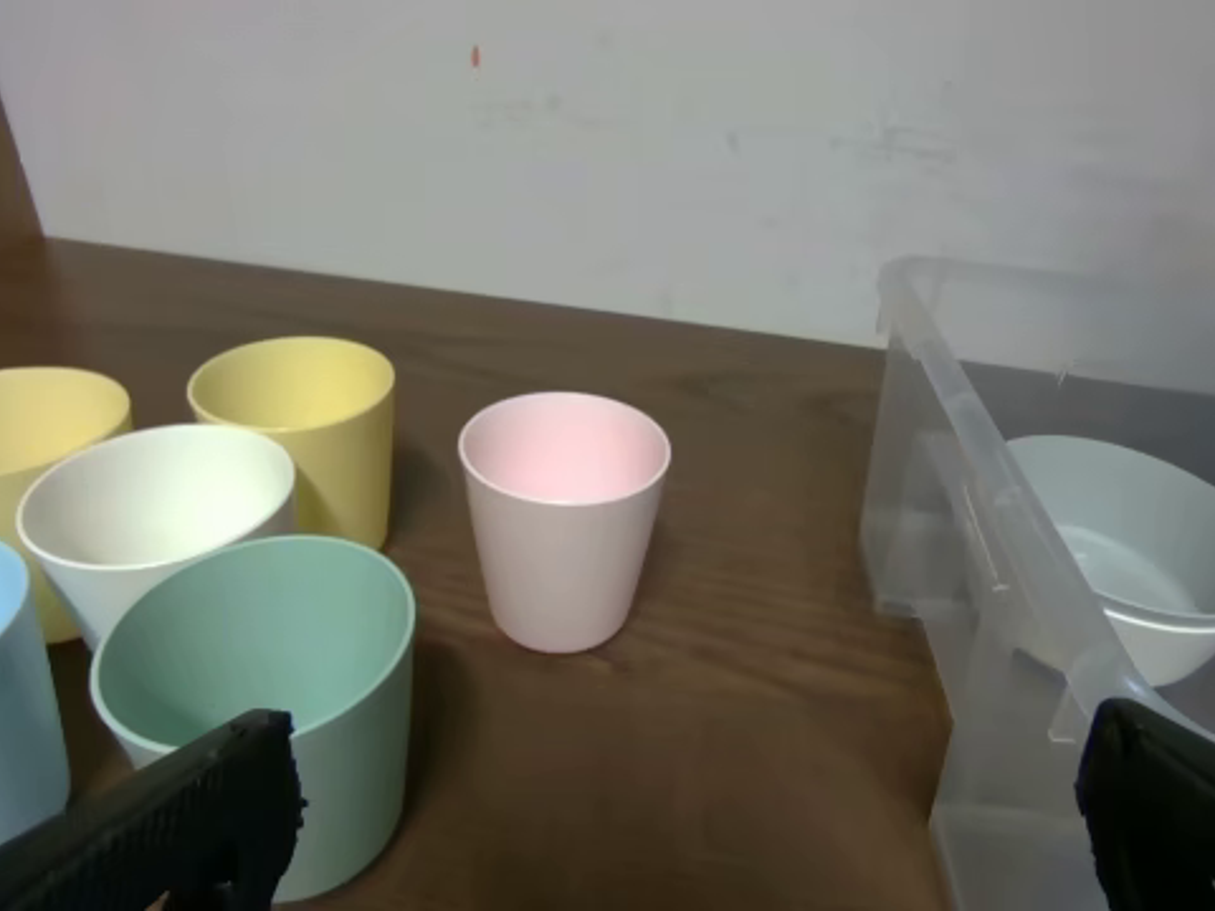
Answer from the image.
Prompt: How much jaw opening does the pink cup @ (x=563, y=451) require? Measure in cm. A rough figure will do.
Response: 6 cm

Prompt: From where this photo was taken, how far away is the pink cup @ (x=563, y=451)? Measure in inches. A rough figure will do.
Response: 13 in

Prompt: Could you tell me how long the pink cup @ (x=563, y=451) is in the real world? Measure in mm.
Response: 103 mm

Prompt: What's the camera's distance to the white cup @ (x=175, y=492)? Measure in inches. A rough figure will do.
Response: 11 in

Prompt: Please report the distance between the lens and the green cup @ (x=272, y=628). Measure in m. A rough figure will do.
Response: 0.25 m

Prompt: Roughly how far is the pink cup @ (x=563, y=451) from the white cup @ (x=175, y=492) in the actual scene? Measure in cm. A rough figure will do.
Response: 14 cm

